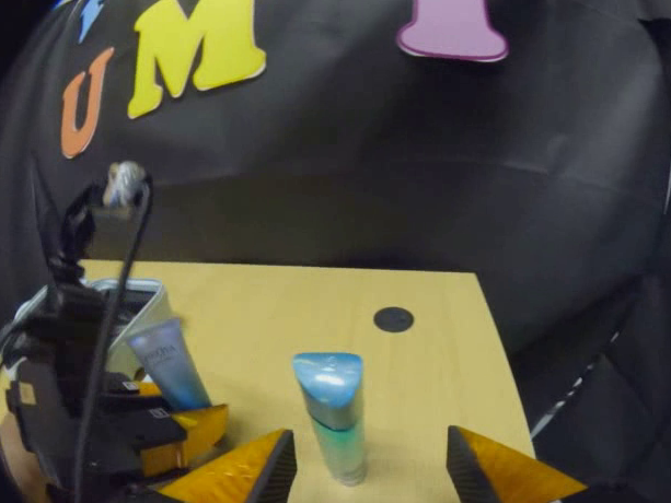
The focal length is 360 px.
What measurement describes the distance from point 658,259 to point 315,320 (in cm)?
69.7

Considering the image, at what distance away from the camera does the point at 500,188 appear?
1.851 feet

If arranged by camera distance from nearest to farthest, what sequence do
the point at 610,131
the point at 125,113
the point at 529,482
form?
1. the point at 529,482
2. the point at 610,131
3. the point at 125,113

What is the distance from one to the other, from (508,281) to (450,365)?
1.088 feet

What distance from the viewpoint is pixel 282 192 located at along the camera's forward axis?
643mm

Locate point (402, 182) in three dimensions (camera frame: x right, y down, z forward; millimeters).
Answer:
(110, -137, 594)

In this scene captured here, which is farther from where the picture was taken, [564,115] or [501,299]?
[501,299]

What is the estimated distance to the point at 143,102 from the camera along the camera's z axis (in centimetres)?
60.2

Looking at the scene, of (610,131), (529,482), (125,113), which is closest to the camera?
(529,482)

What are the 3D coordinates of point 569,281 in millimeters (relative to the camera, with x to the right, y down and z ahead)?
(462, 50, 605)

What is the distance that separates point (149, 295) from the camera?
1.612ft

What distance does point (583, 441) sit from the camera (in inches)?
25.86

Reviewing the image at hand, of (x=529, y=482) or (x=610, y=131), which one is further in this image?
(x=610, y=131)

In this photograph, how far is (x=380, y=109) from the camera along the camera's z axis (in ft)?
1.791

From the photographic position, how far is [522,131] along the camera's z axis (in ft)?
1.688

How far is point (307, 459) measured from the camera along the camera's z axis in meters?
0.280

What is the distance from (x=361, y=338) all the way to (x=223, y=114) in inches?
19.64

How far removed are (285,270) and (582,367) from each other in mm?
749

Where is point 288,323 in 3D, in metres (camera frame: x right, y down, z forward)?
(-0.069, 0.115, 0.506)

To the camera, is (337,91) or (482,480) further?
(337,91)

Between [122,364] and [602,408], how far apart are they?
0.997 meters

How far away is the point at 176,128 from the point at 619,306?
1.003 m

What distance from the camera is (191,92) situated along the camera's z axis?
1.913ft
